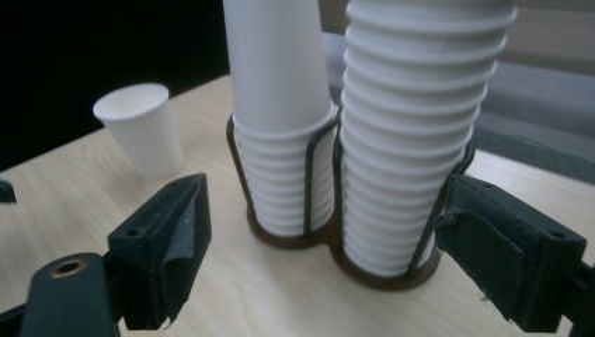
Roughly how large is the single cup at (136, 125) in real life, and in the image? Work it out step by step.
Actual size ≈ 12.5 cm
Edges: (127, 87), (149, 180)
Apparent size = √((149 - 127)² + (180 - 87)²) = 96 px
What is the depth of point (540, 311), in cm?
6.6
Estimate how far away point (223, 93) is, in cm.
61.8
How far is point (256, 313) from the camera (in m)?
0.26
